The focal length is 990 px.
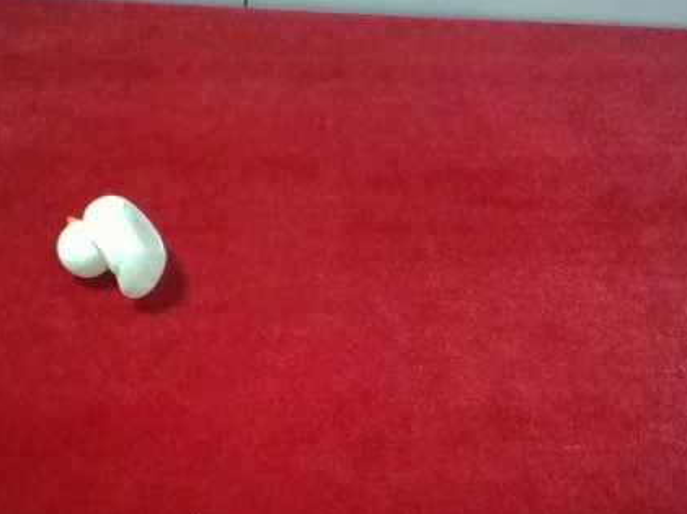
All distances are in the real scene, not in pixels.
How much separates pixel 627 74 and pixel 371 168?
20.3cm

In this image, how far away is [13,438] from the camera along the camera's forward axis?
426 mm

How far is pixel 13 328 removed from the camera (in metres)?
0.465

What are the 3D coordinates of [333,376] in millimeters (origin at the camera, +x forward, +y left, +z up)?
(468, 5, -56)

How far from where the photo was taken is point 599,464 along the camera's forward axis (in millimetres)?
452

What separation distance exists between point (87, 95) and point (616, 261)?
31.6 cm

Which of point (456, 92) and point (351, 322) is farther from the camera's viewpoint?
point (456, 92)

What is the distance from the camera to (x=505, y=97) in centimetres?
63.0

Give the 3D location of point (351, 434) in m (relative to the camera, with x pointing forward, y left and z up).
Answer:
(0.447, -0.004, -0.080)

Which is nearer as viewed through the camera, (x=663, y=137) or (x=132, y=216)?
(x=132, y=216)

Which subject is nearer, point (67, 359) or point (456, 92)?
point (67, 359)

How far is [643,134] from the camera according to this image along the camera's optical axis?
2.034ft

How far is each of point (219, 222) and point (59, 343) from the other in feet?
0.362

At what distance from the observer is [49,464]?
0.419m

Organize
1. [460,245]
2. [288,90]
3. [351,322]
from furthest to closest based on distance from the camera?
[288,90] → [460,245] → [351,322]

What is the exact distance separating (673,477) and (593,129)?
0.242m

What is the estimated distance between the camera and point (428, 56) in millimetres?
650

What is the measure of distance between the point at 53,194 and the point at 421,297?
203mm

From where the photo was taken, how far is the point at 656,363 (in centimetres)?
49.7

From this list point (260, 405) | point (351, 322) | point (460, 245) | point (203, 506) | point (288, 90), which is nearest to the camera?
point (203, 506)

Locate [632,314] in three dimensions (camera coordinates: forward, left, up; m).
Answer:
(0.518, -0.148, -0.029)

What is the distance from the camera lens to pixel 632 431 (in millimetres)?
467

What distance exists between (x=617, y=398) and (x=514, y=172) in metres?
0.159
